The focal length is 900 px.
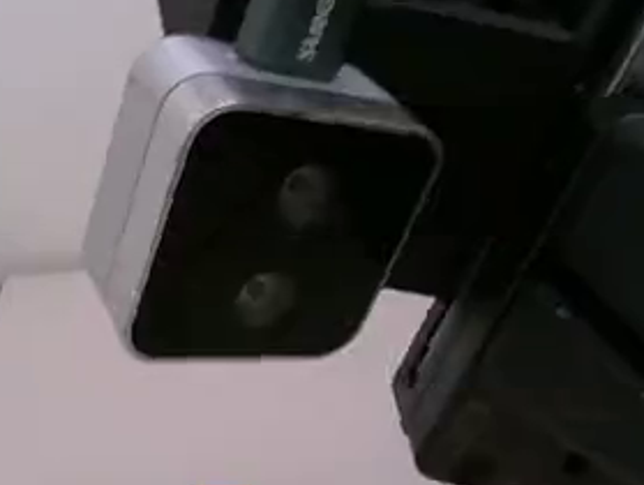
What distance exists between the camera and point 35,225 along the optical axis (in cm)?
96.2

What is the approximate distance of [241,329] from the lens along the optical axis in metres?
0.133

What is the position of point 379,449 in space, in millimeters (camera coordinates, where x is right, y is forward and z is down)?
(43, 679, 157)

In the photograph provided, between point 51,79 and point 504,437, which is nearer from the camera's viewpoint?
point 504,437

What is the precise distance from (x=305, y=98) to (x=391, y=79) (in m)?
0.024

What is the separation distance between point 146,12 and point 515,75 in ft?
2.535

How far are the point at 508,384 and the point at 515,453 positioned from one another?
0.089ft

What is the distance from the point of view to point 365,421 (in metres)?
0.711

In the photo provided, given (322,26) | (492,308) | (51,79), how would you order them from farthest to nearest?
1. (51,79)
2. (492,308)
3. (322,26)

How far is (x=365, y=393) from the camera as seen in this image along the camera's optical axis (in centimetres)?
74.4

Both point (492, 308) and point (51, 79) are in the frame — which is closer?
point (492, 308)

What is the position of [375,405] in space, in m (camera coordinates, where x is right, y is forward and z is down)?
(0.042, 0.730, 0.132)

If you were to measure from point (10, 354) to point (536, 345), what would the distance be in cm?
77.0

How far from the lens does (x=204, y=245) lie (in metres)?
0.123

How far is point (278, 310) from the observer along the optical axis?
13.5 cm

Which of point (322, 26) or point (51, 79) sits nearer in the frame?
point (322, 26)

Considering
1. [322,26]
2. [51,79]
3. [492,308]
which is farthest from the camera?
[51,79]

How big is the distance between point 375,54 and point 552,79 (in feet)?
0.102

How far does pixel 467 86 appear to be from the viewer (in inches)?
5.86

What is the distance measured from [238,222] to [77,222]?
2.868 ft

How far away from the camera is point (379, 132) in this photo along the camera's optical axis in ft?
0.418

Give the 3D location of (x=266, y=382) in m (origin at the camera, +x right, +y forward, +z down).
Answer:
(-0.048, 0.765, 0.120)

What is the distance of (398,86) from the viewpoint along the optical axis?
0.145 meters
